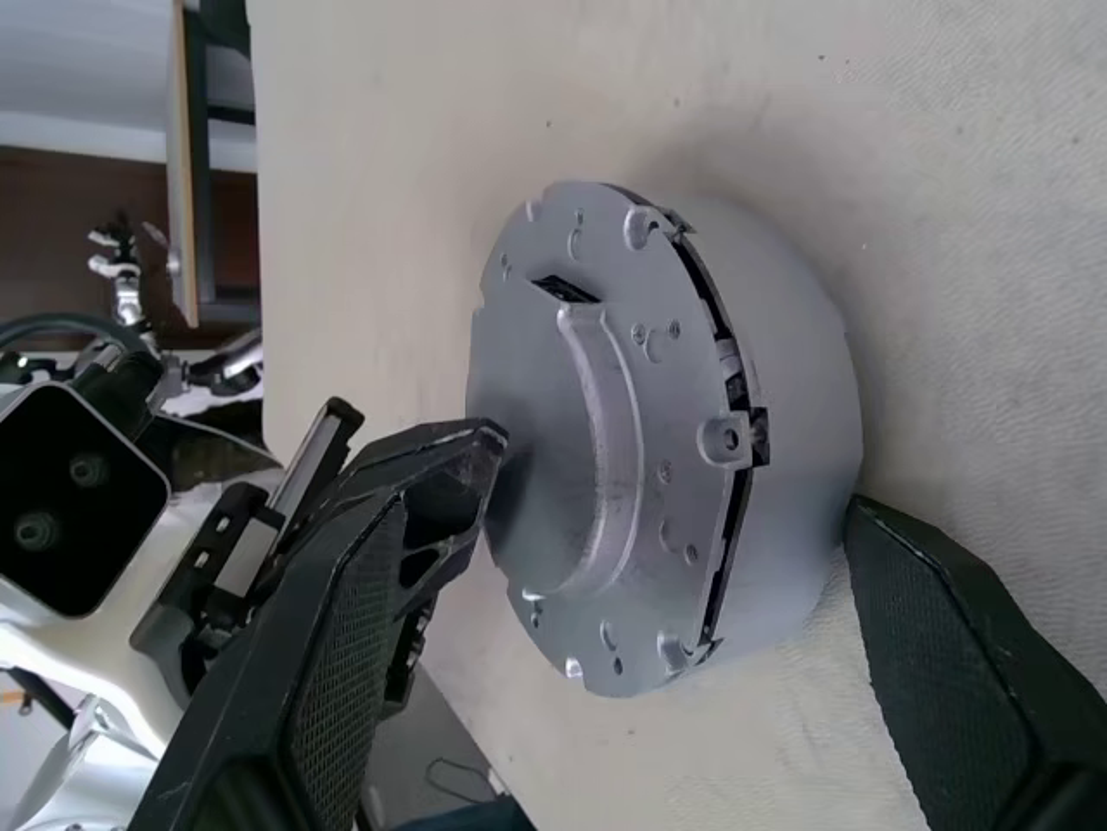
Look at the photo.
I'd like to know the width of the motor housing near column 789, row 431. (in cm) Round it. about 6 centimetres
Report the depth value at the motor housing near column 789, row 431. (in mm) about 90 millimetres
